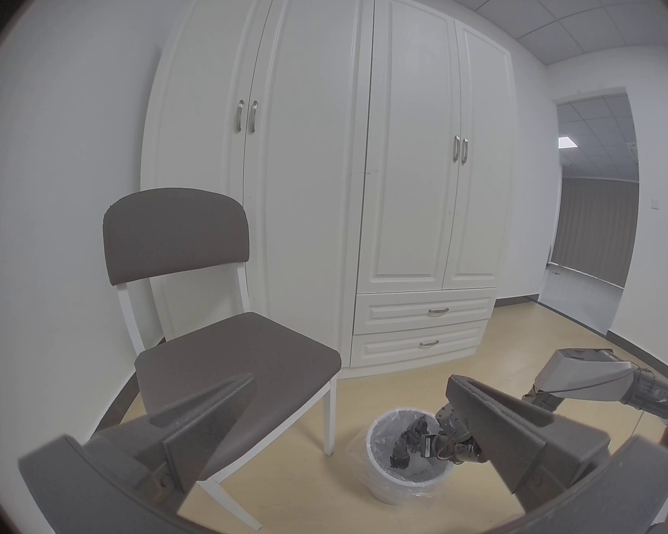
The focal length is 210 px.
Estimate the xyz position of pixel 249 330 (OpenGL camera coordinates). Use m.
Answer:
(-0.227, -0.168, -0.522)

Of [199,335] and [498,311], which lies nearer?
[199,335]

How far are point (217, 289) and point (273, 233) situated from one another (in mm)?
289

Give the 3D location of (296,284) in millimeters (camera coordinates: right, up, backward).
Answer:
(-135, -60, -745)

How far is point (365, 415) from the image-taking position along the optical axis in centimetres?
70.7

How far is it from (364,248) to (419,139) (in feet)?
1.528

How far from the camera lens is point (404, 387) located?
2.776 ft

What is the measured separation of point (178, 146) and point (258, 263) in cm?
49.8

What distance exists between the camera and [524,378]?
30.75 inches

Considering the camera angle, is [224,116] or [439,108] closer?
[224,116]

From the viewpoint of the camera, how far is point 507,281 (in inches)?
64.52

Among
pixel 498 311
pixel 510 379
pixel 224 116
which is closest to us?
pixel 224 116

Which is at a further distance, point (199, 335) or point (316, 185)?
point (316, 185)

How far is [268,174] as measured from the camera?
0.632m

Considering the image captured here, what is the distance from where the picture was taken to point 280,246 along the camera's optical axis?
70.1cm

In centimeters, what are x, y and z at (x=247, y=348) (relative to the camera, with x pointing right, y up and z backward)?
(-20.4, -18.7, -44.6)

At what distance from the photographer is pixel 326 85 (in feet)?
1.888

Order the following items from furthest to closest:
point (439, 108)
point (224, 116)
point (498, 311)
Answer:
point (498, 311), point (439, 108), point (224, 116)

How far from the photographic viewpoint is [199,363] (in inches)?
14.68

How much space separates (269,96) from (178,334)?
3.061 feet

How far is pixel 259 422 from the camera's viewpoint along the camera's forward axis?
0.868ft

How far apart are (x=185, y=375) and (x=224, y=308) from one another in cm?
40.1

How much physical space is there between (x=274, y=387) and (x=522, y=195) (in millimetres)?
2276
